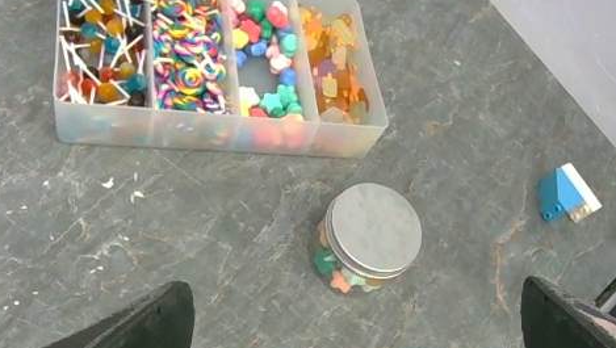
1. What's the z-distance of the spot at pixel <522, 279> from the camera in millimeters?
~579 mm
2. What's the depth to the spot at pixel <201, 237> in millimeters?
~491 mm
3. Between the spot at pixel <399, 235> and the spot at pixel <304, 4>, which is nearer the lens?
the spot at pixel <399, 235>
